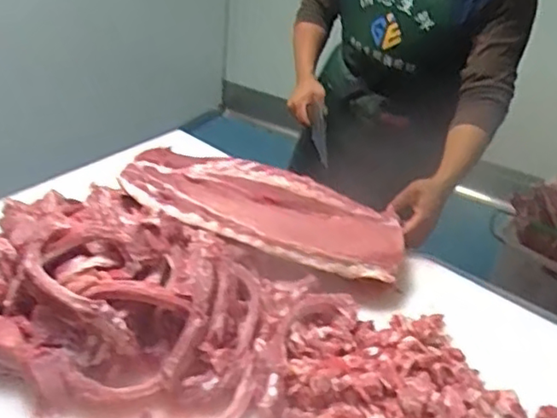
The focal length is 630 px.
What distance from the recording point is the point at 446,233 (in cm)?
206.4

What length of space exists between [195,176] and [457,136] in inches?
19.70

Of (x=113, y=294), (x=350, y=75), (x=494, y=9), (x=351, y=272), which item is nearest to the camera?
(x=113, y=294)

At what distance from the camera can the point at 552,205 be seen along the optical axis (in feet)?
6.342

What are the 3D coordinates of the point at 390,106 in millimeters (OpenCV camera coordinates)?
(245, -226, 1394)

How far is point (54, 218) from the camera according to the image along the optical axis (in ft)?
3.062

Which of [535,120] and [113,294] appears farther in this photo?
[535,120]

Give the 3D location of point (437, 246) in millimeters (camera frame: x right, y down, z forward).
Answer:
(521, 122, 2092)

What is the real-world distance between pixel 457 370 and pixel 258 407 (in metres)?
0.306

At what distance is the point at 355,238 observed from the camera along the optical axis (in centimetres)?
107.9

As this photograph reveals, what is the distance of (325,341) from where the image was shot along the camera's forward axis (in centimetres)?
93.1

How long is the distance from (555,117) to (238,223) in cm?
128.1

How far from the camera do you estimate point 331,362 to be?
2.838ft

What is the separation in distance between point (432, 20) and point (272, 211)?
0.521m

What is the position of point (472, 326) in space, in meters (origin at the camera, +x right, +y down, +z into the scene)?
(0.317, 0.191, 1.039)

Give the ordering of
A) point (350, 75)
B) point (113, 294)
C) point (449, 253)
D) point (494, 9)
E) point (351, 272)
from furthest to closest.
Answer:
point (449, 253), point (350, 75), point (494, 9), point (351, 272), point (113, 294)

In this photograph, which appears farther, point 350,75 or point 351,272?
point 350,75

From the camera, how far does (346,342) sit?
3.072ft

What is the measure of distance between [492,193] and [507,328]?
44.28 inches

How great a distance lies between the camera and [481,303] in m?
1.072

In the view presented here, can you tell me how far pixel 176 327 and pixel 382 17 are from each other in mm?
764

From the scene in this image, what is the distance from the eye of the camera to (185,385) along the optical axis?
32.78 inches

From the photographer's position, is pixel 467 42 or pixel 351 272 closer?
pixel 351 272
